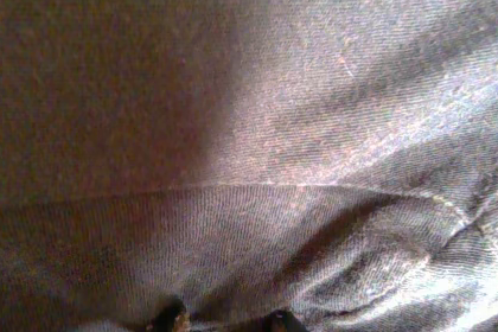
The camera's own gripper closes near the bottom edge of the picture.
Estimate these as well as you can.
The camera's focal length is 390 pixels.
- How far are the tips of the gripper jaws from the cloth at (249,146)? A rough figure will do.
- around 2 in
